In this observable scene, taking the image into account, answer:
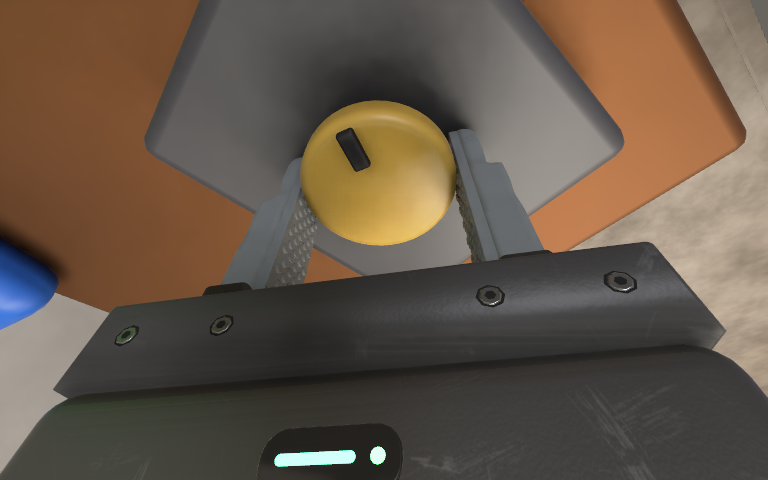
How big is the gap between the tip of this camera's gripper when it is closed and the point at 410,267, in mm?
64

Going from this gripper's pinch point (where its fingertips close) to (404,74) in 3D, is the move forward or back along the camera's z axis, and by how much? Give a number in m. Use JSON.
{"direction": "back", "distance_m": 0.024}

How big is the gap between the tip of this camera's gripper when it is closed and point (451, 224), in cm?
4.6

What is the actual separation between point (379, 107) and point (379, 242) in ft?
0.171

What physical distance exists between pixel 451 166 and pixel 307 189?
51 mm

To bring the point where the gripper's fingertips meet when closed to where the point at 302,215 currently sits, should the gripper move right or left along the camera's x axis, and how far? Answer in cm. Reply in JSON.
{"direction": "left", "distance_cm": 2.9}

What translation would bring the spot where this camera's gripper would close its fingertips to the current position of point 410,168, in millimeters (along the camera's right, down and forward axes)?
(9, 8, -33)

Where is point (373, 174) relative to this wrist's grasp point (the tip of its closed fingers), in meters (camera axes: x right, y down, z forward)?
(-0.003, 0.010, -0.031)

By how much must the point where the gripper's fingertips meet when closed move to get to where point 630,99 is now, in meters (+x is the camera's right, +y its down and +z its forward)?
(0.125, -0.039, 0.027)

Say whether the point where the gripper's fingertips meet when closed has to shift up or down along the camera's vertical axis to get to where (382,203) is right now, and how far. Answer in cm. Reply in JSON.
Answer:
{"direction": "down", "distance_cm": 1.9}

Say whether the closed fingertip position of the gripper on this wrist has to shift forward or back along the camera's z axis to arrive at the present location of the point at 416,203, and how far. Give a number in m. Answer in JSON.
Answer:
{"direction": "back", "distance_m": 0.023}

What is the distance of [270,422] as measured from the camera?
5.0 centimetres

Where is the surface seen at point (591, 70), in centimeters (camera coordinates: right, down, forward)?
(10.0, -8.2, 16.7)

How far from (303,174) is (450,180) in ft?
0.166

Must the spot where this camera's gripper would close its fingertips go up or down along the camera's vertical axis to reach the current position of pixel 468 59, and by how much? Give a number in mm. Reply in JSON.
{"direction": "up", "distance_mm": 31}

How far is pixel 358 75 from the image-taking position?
126 millimetres

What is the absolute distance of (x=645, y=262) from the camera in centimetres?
5.9

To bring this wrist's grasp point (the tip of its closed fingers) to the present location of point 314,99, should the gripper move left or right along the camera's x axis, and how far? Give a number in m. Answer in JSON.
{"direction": "left", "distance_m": 0.026}

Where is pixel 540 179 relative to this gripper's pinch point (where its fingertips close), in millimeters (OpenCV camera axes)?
(69, 6, 3)

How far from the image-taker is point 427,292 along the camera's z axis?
6.3cm
